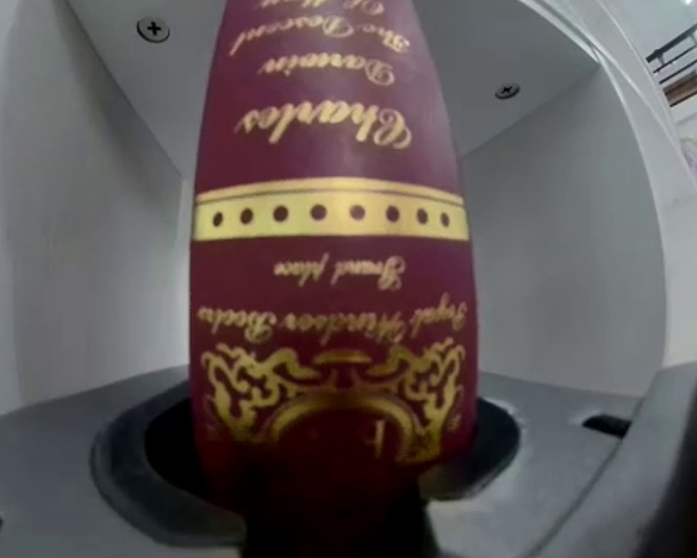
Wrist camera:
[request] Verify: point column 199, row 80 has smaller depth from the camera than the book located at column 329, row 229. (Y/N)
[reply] N.
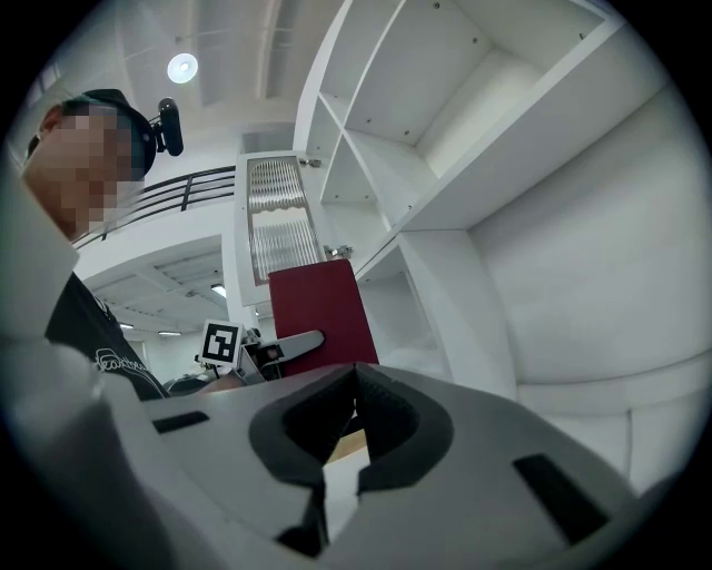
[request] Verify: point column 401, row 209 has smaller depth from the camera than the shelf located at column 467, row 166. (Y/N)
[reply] N.
